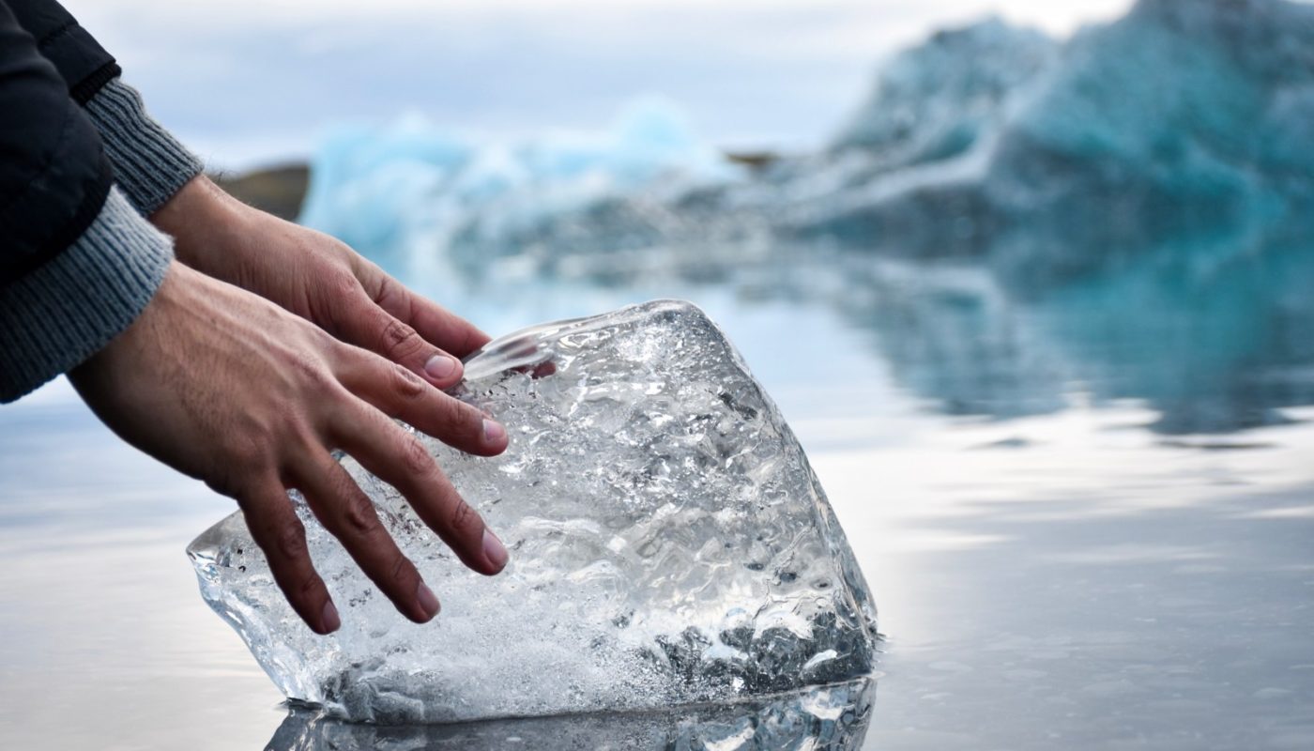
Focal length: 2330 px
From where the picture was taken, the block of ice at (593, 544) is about 0.931 m away.
